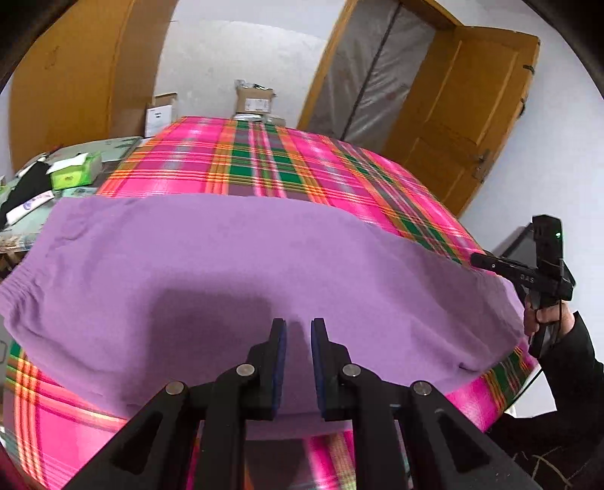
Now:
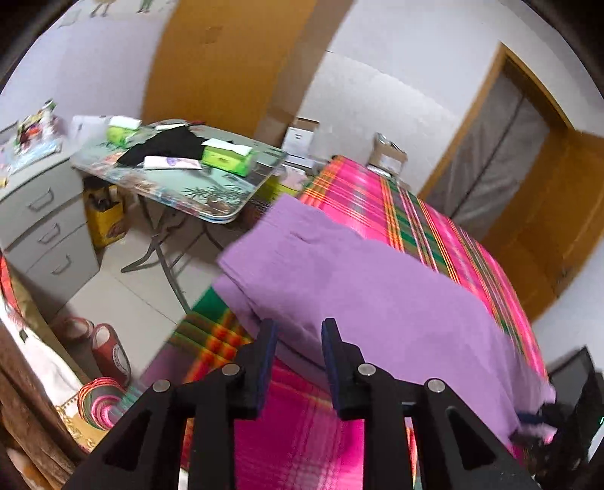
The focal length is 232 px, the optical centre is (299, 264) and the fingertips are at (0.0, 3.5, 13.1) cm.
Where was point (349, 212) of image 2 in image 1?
[157, 174]
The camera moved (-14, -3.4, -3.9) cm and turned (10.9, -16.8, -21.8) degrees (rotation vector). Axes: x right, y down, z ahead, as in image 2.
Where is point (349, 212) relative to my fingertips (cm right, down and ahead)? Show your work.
Match in image 1: (157, 174)
Lens distortion: too large to triangulate
Depth by eye ~ 35.6 cm
Right of the camera ~ 7.9 cm
Down from the camera ~ -8.2 cm
From the fingertips = (right, down, depth) - fingertips = (7.9, -8.2, 35.6) - (0.0, 3.5, 13.1) = (7.9, -11.7, 22.5) cm
Would closing now pinch that exact spot? no
